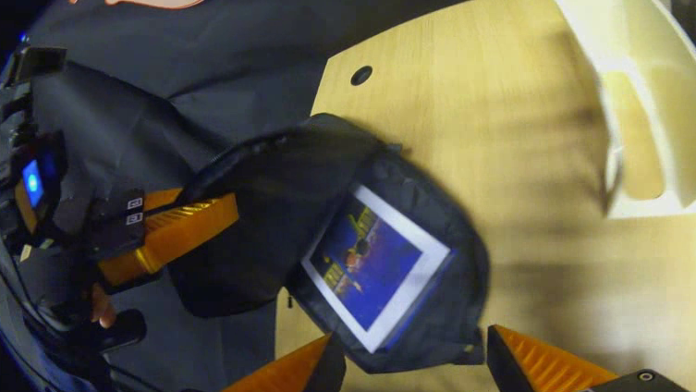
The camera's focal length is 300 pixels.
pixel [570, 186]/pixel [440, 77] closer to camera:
Pixel [570, 186].
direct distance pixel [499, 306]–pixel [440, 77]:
0.372 m.
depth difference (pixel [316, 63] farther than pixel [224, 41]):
0.132 m.
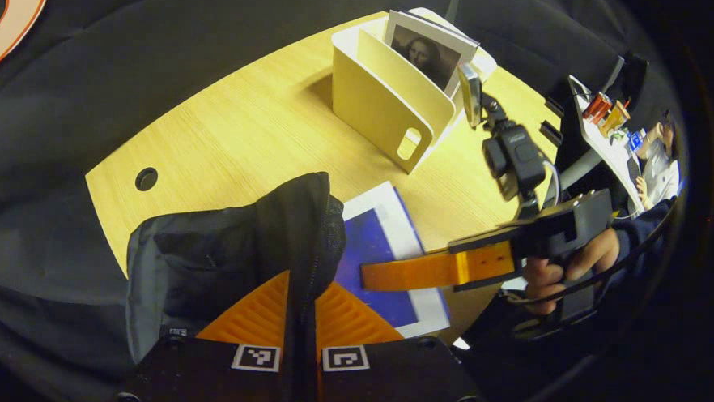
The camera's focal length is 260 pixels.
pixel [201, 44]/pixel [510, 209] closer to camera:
Pixel [201, 44].
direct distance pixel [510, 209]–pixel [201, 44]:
0.733 m.
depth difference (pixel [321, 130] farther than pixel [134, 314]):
0.266 m.
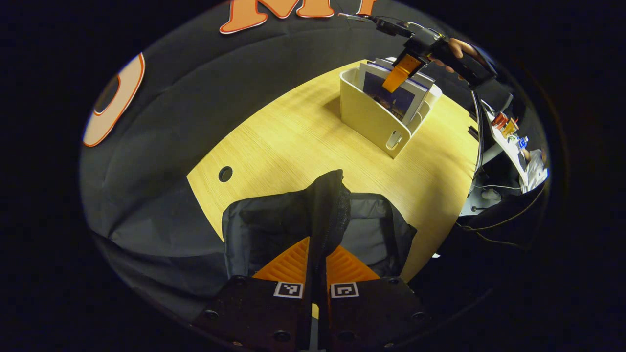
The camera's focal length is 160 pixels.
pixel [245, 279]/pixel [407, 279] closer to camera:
Pixel [245, 279].
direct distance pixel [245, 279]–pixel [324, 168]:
0.376 m.
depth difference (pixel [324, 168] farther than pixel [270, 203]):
0.064 m.
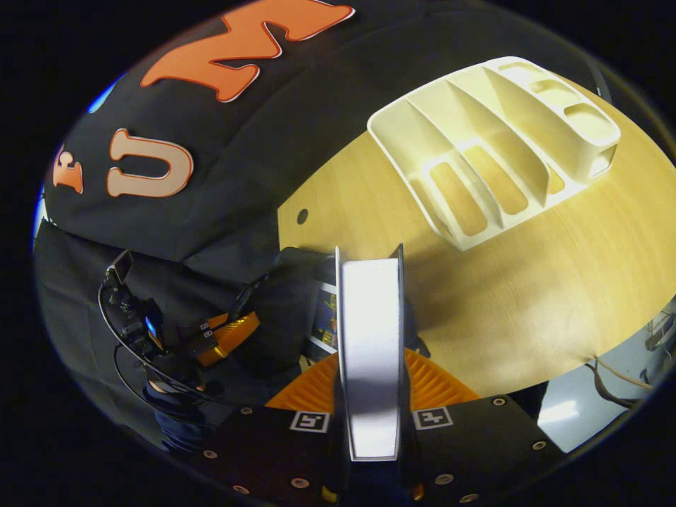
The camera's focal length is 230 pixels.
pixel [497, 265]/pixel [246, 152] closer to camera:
Pixel [497, 265].
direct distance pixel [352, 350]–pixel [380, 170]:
0.499 m.
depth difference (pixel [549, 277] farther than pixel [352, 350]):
0.106 m.
